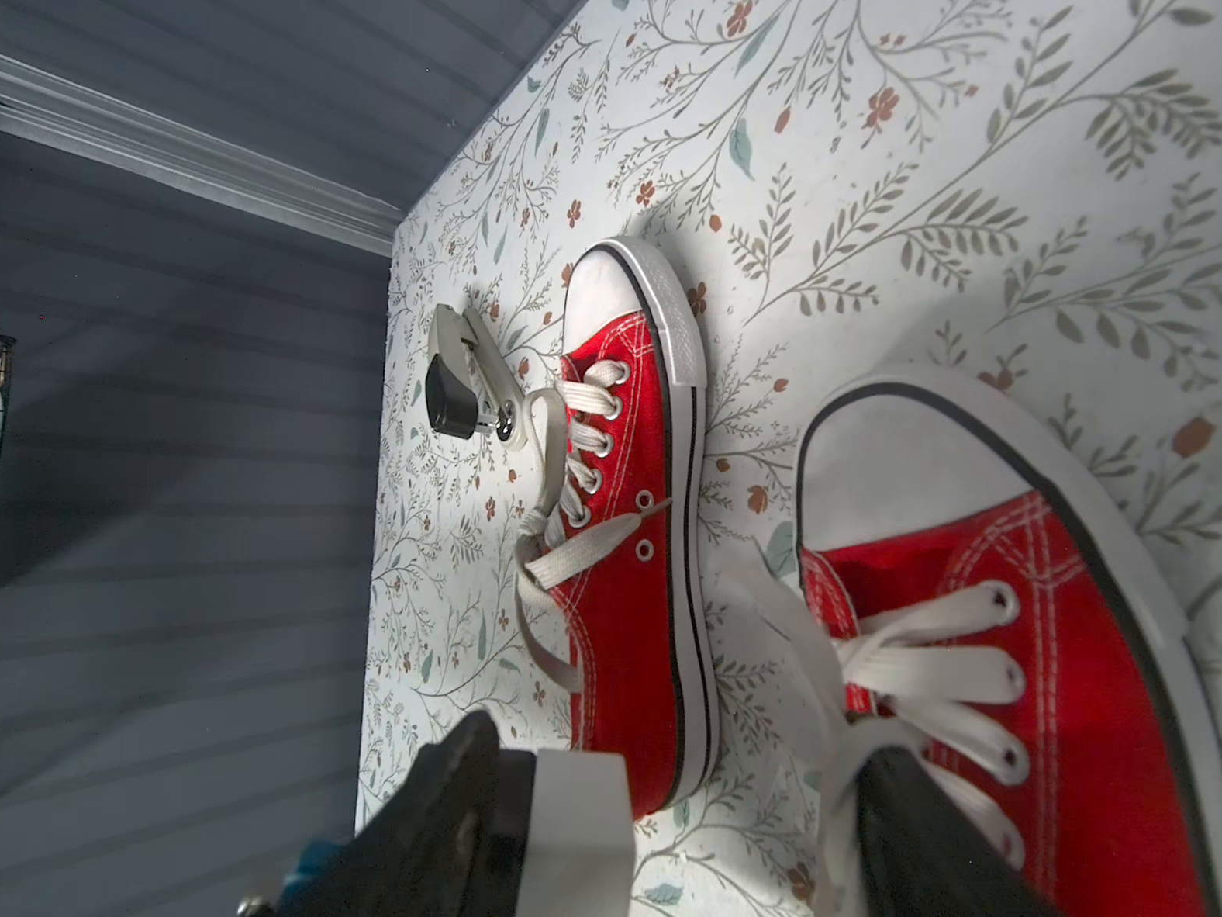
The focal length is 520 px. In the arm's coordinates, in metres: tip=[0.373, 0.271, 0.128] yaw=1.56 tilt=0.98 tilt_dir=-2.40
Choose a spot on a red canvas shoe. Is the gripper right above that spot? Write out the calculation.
Red canvas shoe: pixel (963, 538)
Going straight down, the gripper lands at: (883, 672)
Error right in the picture ≈ 0.025 m
Error up in the picture ≈ 0.036 m
Picture right, in the arm's axes = (cos(yaw), sin(yaw)) = (cos(1.56), sin(1.56)) = (0.011, 1.000)
Picture up, in the arm's axes = (-sin(yaw), cos(yaw)) = (-1.000, 0.011)
Move = error right × picture right + error up × picture up = 0.025 × (0.011, 1.000) + 0.036 × (-1.000, 0.011) = (-0.036, 0.025) m
New position = tip + move = (0.373, 0.271) + (-0.036, 0.025) = (0.337, 0.296) m
Distance to move = √((-0.036)² + 0.025²) = 0.044 m
Lined up (within 0.02 m)? 0.044 ≥ 0.02, so no
